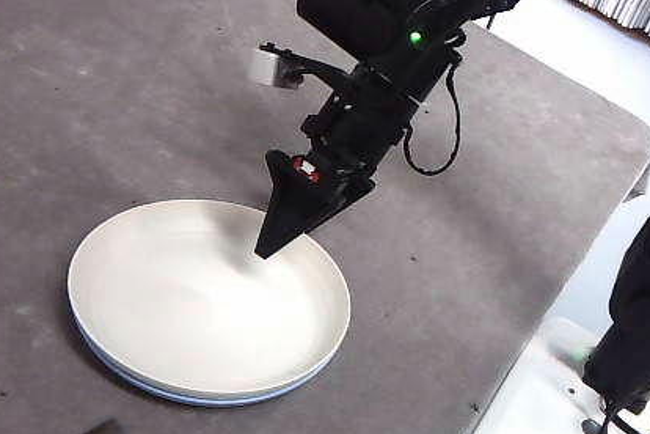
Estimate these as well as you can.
1. What's the minimum gripper opening that fits around the white plate?
About 20.1 cm.
2. Find the depth of the white plate.
I'd estimate 53.0 cm.
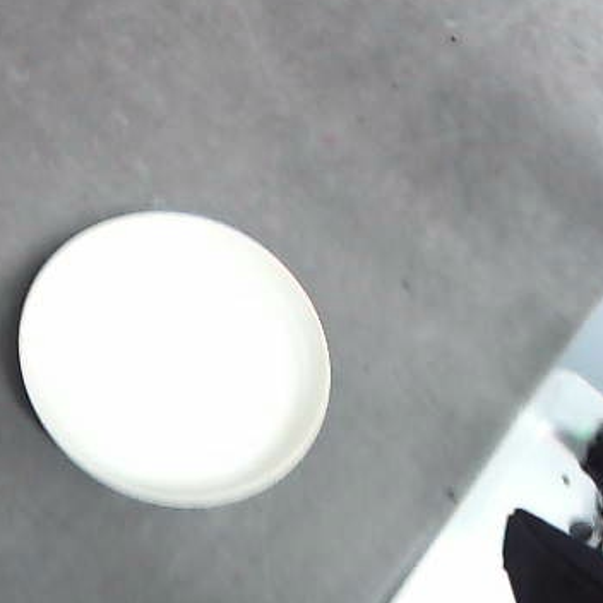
3. Find the depth of the white plate.
I'd estimate 51.9 cm.
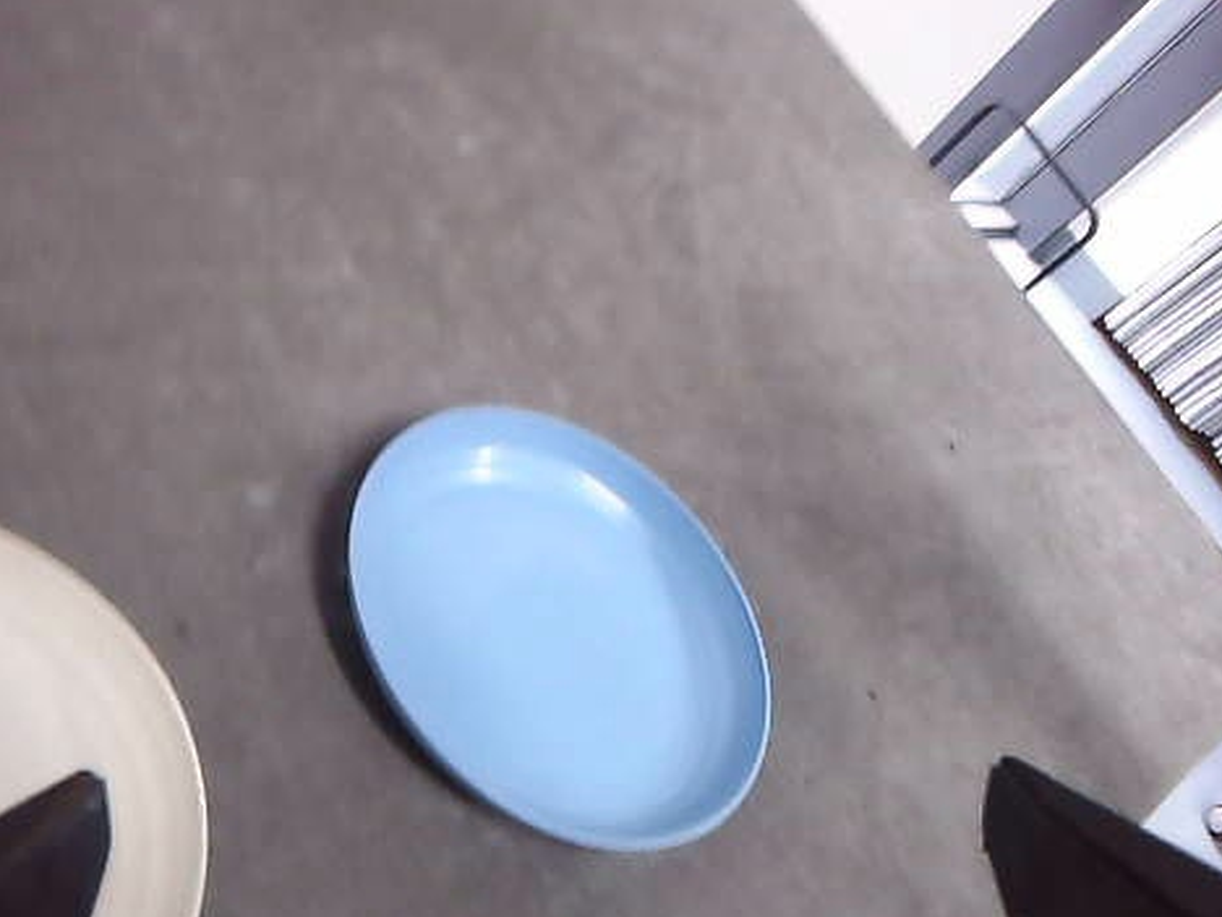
4. Find the depth of the blue plate.
I'd estimate 49.6 cm.
